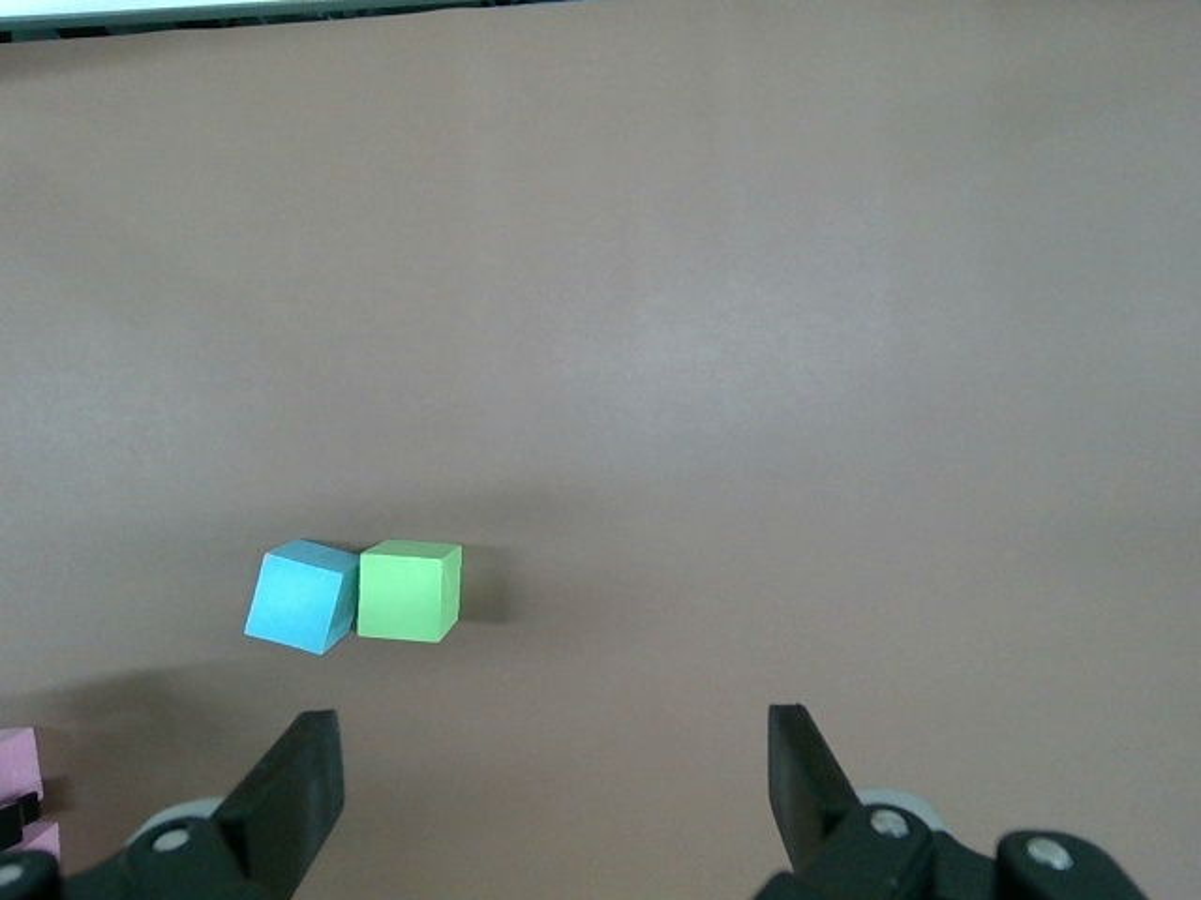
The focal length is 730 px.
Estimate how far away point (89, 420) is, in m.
0.568
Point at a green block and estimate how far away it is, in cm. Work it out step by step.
Location: (406, 576)
Edges: (406, 638), (412, 543)
Apparent size = sqrt((412 - 406)^2 + (638 - 543)^2) = 95 px
Actual size: about 6.8 cm
Depth = focal length * actual size / apparent size = 730 * 6.8 / 95 = 52.3 cm
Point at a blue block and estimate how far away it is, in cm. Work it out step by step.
Location: (306, 595)
Edges: (293, 645), (320, 544)
Apparent size = sqrt((320 - 293)^2 + (645 - 544)^2) = 105 px
Actual size: about 7.7 cm
Depth = focal length * actual size / apparent size = 730 * 7.7 / 105 = 53.5 cm
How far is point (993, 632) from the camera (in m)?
0.578
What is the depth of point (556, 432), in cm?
57.0
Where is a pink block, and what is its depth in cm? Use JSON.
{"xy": [44, 833], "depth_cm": 57.0}
